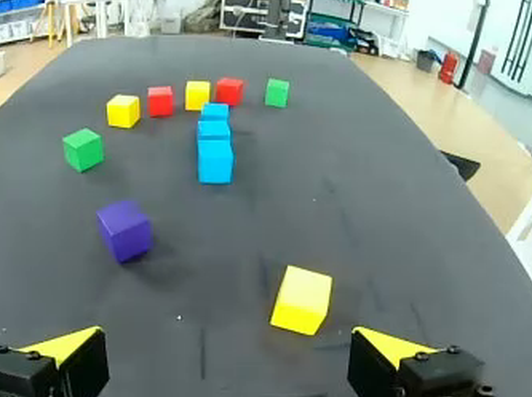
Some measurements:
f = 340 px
The width of the yellow cube is 0.03 m.
The z-distance from the camera to the yellow cube is 0.20 m.
